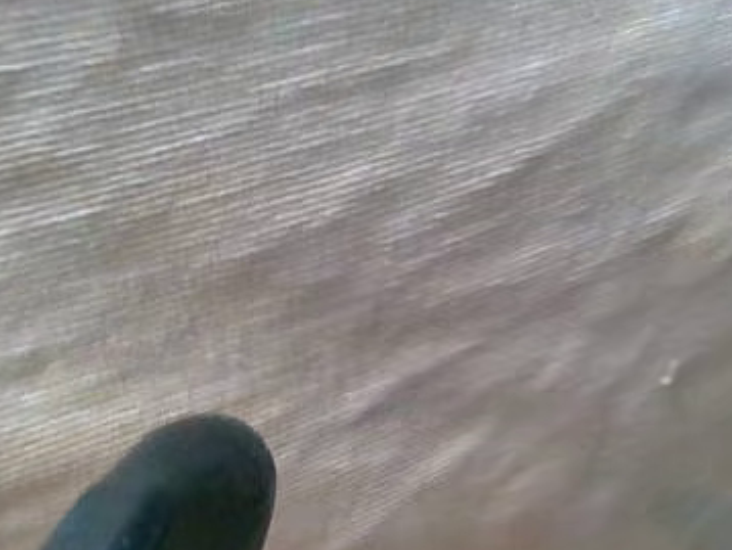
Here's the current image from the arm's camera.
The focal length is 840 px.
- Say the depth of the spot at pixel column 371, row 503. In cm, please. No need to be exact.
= 21
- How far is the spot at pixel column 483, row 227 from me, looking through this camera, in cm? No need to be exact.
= 20
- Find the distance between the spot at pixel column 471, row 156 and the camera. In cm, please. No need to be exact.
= 20
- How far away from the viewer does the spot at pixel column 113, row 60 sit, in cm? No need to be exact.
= 16
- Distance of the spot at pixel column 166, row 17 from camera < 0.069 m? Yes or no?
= No
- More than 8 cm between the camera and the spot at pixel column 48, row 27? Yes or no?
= Yes
